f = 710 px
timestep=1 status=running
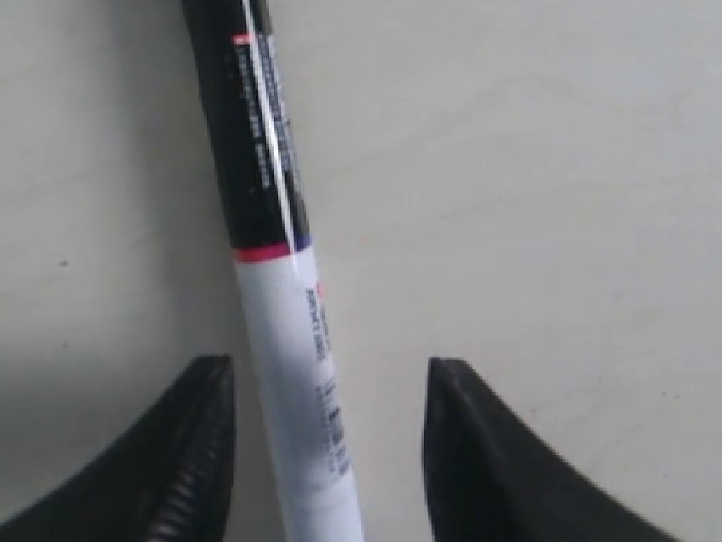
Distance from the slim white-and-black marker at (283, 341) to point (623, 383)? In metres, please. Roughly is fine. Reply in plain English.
The distance separating point (623, 383) and the slim white-and-black marker at (283, 341) is roughly 0.08 m.

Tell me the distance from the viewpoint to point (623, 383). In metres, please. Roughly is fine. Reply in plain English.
The distance between the lens and point (623, 383) is 0.16 m.

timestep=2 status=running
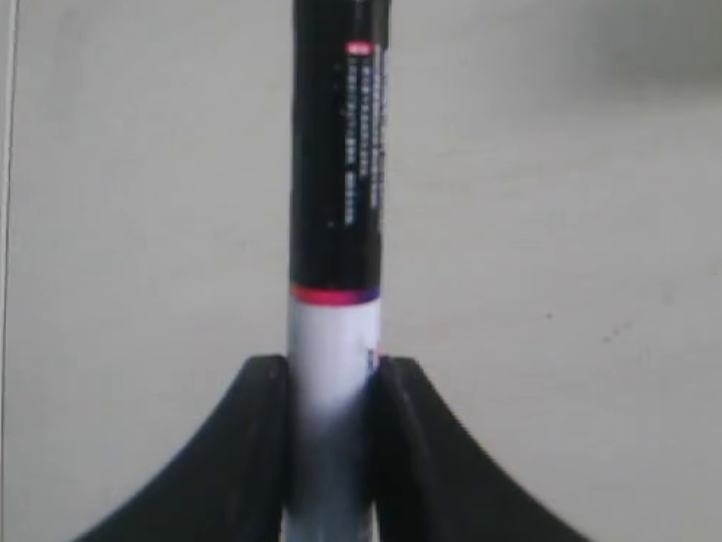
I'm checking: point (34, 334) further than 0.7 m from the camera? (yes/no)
no

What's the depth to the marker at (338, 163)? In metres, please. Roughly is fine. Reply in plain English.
The marker at (338, 163) lies at roughly 0.10 m from the camera.

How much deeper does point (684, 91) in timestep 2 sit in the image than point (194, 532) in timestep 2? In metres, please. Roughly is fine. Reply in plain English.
The range offset of point (684, 91) in timestep 2 beyond point (194, 532) in timestep 2 is 0.22 m.

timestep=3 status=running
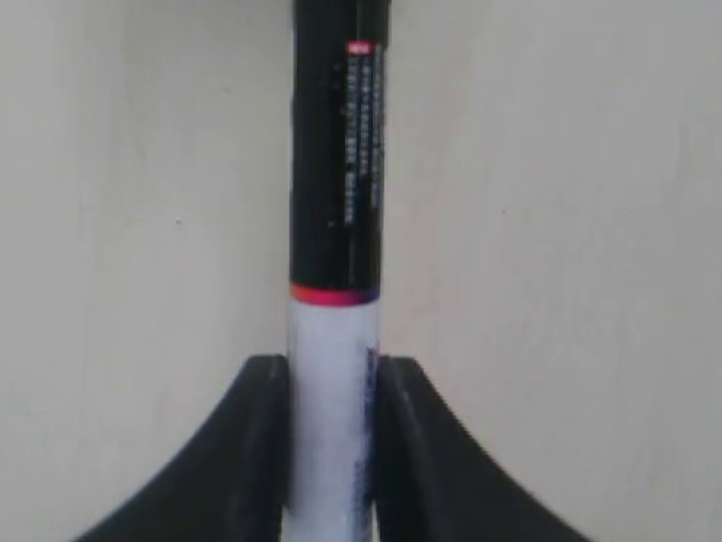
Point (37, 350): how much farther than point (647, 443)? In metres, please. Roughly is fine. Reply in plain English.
The range offset of point (37, 350) beyond point (647, 443) is 0.03 m.

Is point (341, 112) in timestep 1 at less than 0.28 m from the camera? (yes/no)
yes

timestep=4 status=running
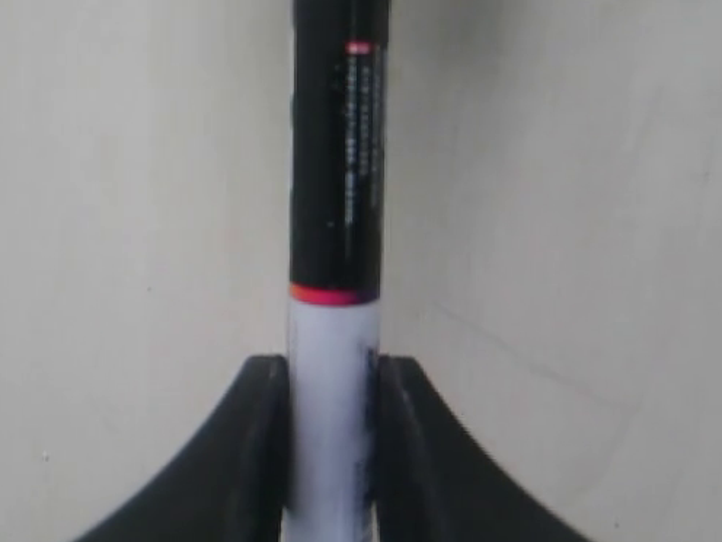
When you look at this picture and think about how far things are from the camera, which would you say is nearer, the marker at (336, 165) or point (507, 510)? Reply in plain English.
Of the marker at (336, 165) and point (507, 510), nearest the camera position is point (507, 510).

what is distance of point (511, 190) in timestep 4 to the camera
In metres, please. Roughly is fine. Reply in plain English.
Point (511, 190) in timestep 4 sits 0.14 m from the camera.

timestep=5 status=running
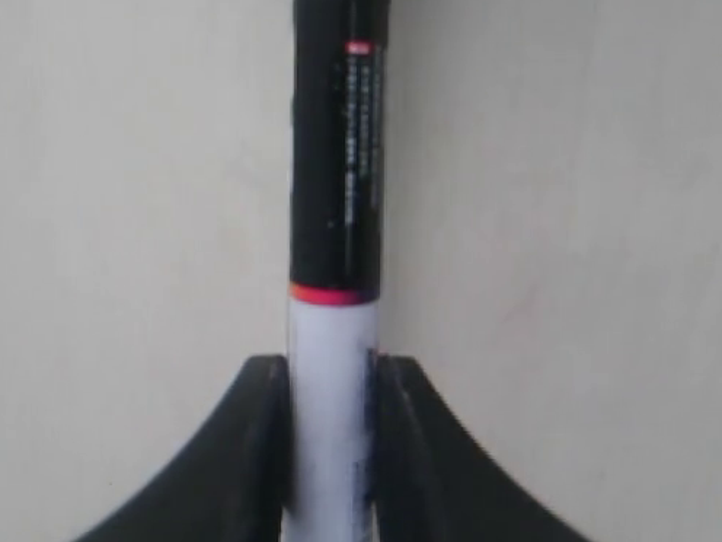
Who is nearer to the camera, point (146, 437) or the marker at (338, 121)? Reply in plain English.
Out of point (146, 437) and the marker at (338, 121), closest to the camera is the marker at (338, 121).

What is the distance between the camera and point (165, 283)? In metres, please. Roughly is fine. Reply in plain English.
Along the camera's viewing axis, point (165, 283) is 0.16 m out.

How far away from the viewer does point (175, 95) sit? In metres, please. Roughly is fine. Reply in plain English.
Measured from the camera, point (175, 95) is 0.15 m away.

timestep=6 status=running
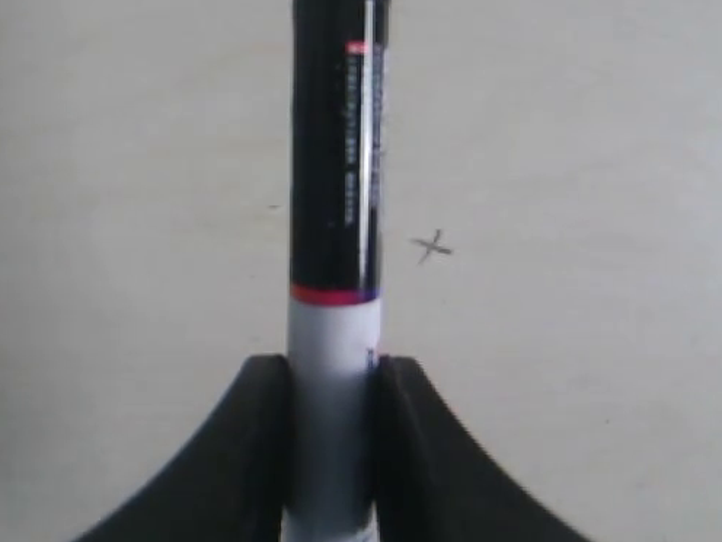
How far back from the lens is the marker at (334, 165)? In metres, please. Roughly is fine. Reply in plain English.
The distance between the camera and the marker at (334, 165) comes out to 0.10 m.

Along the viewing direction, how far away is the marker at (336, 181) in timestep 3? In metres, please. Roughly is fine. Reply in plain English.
The camera is separated from the marker at (336, 181) in timestep 3 by 0.10 m.

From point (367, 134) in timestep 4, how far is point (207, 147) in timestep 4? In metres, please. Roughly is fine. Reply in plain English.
The direct distance between point (367, 134) in timestep 4 and point (207, 147) in timestep 4 works out to 0.08 m.

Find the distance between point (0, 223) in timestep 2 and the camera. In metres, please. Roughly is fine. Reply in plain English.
Point (0, 223) in timestep 2 is at a depth of 0.45 m.

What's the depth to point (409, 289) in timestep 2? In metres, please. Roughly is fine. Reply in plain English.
Point (409, 289) in timestep 2 appears at a camera distance of 0.33 m.

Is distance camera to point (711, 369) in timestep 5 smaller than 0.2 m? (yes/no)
yes

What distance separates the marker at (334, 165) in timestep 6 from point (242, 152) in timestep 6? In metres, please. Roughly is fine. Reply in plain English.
As the crow flies, the marker at (334, 165) in timestep 6 to point (242, 152) in timestep 6 is 0.06 m.

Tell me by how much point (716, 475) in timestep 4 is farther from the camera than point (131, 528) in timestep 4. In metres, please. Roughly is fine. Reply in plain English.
The offset in depth of point (716, 475) in timestep 4 relative to point (131, 528) in timestep 4 is 0.07 m.

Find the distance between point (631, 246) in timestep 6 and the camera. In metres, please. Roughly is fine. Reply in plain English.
As far as I can tell, point (631, 246) in timestep 6 is 0.18 m from the camera.

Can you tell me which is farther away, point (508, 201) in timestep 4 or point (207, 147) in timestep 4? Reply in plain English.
Comparing how far point (508, 201) in timestep 4 and point (207, 147) in timestep 4 are from the camera, the farther is point (207, 147) in timestep 4.

